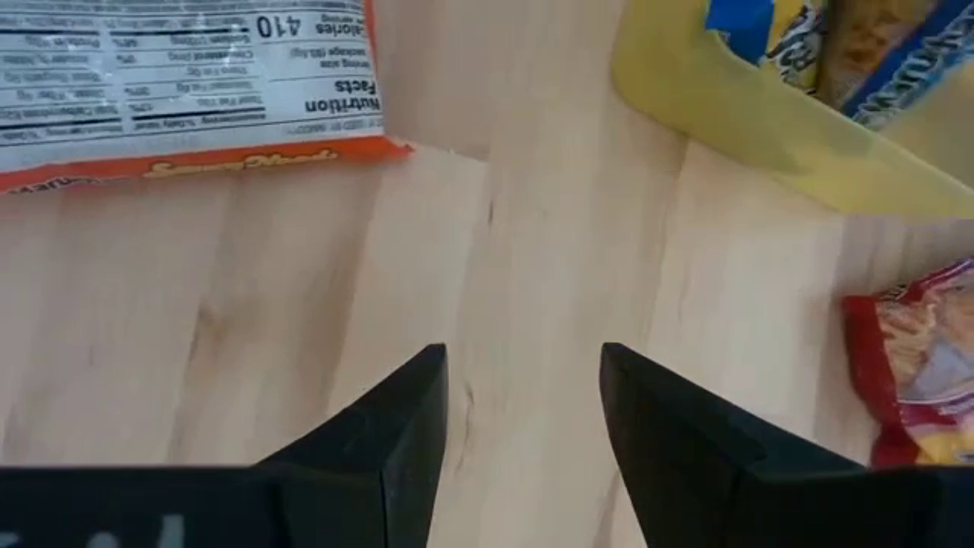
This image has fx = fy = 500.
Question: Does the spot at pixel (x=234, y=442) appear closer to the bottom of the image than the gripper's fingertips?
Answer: yes

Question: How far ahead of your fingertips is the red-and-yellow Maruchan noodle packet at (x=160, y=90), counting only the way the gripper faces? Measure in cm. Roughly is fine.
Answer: 5 centimetres

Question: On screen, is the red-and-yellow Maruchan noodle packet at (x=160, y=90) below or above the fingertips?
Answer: above

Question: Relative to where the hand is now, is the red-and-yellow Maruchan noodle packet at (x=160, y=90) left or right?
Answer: left

